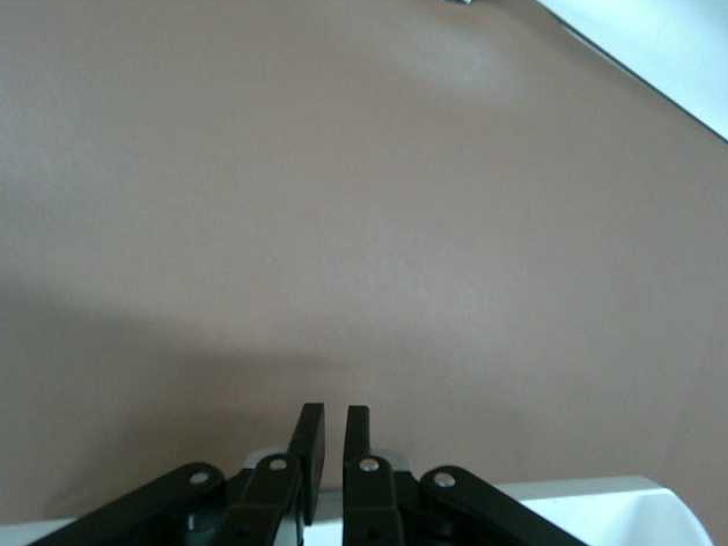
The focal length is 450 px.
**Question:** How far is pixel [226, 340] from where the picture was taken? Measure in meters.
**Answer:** Depth: 0.328 m.

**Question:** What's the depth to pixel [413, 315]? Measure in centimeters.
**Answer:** Its depth is about 37.6 cm.

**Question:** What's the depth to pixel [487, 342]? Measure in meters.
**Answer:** 0.401 m, roughly.

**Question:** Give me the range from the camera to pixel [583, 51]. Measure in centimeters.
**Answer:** That's 41.8 cm.

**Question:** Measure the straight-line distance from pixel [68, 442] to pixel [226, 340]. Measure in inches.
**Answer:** Estimated: 4.8 in.

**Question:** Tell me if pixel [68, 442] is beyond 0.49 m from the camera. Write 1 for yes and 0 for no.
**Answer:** 0

